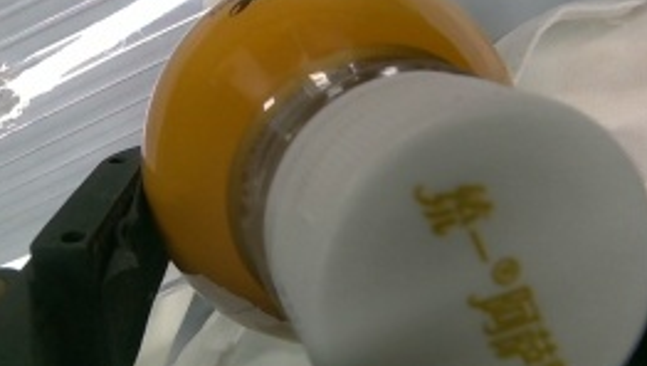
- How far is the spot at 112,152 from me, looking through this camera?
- 209 mm
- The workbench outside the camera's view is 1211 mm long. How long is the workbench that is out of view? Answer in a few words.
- 1211 mm long
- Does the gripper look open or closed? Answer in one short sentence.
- The gripper looks open, with the bottle beside its dark finger.
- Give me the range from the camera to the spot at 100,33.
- 198 mm
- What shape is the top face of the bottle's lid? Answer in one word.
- Round
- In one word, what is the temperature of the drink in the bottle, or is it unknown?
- Unknown
